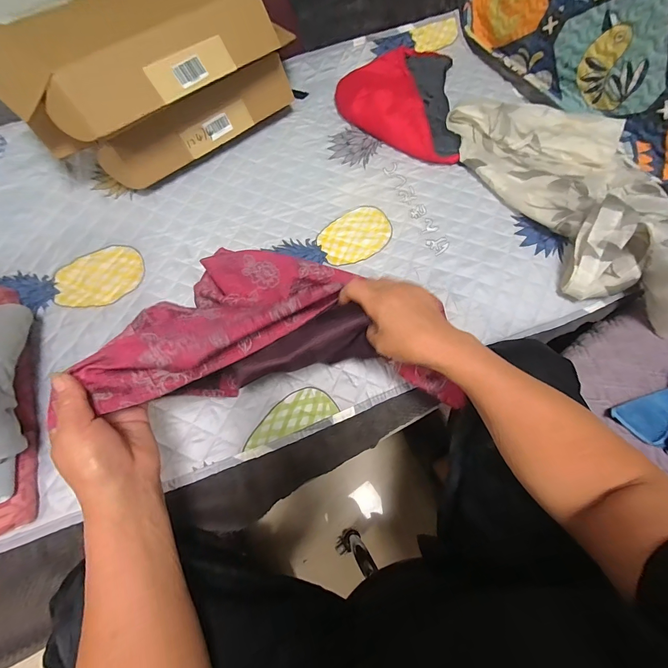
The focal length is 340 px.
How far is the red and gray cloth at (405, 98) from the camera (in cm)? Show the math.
Endpoints: (335, 105), (449, 105)
True size ≈ 24.7 cm
Size in pixels = 449 - 335 = 114 px
Depth = focal length × true size / size in pixels = 340 × 24.7 / 114 = 73.7 cm
